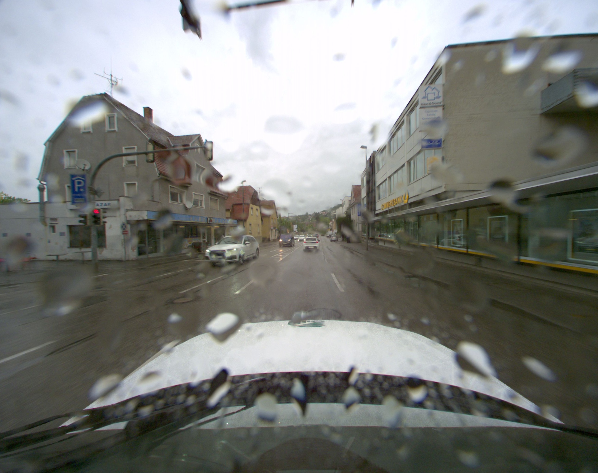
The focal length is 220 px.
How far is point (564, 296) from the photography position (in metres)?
5.15

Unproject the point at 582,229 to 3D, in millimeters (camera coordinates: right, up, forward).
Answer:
(6942, 145, 5564)

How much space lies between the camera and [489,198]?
24.6 feet

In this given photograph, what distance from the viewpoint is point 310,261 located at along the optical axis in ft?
45.8

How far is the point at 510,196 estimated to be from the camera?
22.4ft

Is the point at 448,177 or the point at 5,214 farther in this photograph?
the point at 5,214

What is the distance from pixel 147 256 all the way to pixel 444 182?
19882 millimetres

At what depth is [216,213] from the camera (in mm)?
27448

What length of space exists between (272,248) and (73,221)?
59.7ft

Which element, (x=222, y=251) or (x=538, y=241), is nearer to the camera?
(x=538, y=241)

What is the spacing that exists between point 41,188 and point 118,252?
693 cm

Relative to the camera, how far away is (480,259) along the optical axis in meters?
9.36

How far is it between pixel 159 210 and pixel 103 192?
700 centimetres

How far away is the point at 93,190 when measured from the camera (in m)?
11.0

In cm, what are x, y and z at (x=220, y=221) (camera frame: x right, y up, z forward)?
(-932, 154, 2517)

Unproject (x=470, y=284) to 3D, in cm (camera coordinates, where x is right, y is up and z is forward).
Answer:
(487, -143, 652)

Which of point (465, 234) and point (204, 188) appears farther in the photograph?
point (204, 188)

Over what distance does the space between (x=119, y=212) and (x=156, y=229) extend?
3215mm

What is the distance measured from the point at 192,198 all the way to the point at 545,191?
79.8 feet

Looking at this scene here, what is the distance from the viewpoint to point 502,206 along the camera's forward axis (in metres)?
8.80

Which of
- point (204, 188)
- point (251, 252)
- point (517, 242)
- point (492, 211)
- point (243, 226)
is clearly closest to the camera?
point (517, 242)

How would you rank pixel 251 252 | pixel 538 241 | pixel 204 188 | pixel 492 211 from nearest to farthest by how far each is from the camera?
1. pixel 538 241
2. pixel 492 211
3. pixel 251 252
4. pixel 204 188

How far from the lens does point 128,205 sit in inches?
602
